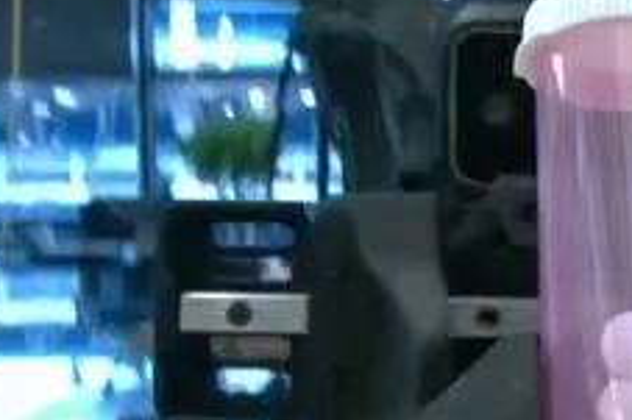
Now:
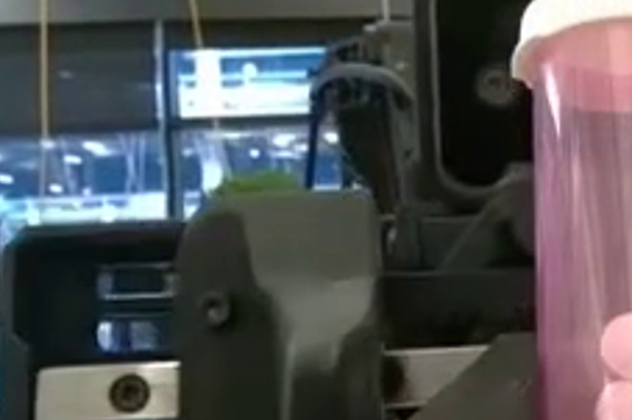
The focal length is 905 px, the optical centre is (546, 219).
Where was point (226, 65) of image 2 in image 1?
[202, 17]
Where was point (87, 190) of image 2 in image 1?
[56, 141]
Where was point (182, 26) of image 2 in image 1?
out of view
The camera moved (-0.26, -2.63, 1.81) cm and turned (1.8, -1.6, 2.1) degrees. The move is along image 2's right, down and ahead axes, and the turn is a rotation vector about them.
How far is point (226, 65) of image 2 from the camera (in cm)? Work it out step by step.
In image 1: (202, 17)
Lens distortion: small
Without the rotation = (202, 17) rotated by (-1.8, 1.6, -2.1) degrees = (226, 61)
Parallax in y = 61 − 65 = -4 px, too small to triangulate
Estimated depth ≈ 426.3 cm
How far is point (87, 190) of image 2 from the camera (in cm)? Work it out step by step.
In image 1: (56, 141)
Lens distortion: small
Without the rotation = (56, 141) rotated by (-1.8, 1.6, -2.1) degrees = (87, 188)
Parallax in y = 188 − 190 = -2 px, too small to triangulate
Estimated depth ≈ 411.6 cm
